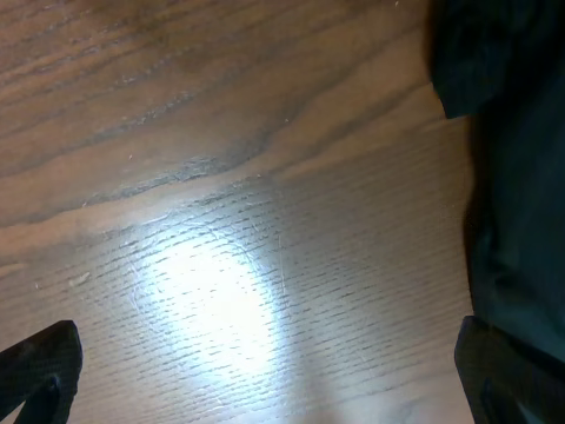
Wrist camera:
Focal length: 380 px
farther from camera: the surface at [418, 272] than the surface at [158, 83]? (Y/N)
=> Y.
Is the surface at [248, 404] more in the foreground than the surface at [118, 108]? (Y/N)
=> N.
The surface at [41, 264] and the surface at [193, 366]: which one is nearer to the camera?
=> surface at [41, 264]
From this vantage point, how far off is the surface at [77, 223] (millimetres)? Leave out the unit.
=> 189
